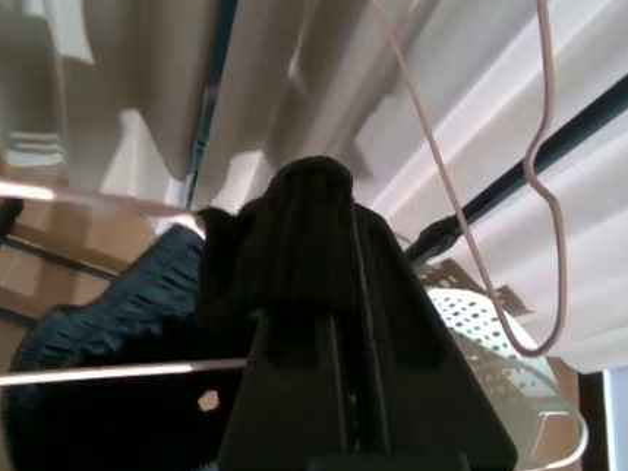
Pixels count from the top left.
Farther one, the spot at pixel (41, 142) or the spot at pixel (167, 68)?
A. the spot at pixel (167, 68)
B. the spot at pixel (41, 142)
B
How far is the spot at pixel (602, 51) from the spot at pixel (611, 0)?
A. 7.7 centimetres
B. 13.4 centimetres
A
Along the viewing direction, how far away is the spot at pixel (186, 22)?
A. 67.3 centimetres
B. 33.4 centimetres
A
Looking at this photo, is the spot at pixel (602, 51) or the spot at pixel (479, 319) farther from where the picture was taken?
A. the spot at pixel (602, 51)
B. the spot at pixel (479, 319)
B
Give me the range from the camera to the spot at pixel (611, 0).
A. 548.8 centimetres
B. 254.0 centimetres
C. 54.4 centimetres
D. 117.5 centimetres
C
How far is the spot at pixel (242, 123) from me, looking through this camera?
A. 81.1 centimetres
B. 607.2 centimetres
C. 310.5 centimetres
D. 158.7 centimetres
A
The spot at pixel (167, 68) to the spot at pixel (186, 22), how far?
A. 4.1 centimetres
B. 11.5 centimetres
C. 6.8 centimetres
B
